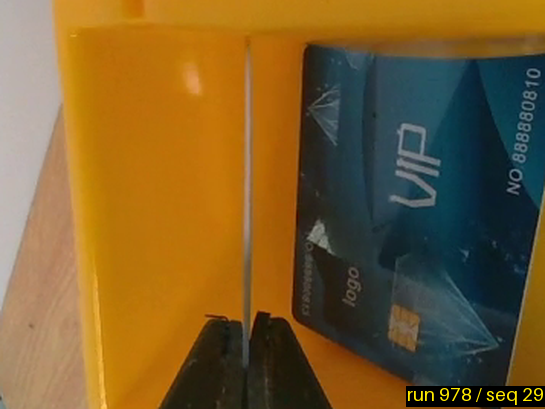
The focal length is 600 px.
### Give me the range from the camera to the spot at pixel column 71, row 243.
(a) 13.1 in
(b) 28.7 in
a

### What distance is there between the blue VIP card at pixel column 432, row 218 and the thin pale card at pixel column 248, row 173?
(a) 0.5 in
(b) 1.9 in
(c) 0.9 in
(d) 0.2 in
b

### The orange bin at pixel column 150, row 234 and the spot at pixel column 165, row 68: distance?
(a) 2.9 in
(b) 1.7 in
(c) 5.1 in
b

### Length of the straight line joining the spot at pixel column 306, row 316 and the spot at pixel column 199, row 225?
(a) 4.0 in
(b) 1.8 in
b

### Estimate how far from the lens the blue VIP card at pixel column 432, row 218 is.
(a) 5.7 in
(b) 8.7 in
a

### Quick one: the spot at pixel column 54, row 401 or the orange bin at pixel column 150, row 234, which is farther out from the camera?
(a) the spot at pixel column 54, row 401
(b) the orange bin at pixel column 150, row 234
a

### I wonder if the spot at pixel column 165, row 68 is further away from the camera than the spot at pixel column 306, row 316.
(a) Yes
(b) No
b

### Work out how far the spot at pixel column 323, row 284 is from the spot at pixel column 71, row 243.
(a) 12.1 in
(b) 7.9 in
b

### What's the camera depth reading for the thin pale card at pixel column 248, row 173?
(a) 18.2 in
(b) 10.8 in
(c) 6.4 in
c

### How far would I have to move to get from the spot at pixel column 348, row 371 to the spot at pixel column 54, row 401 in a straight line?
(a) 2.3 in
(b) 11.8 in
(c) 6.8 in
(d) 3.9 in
b

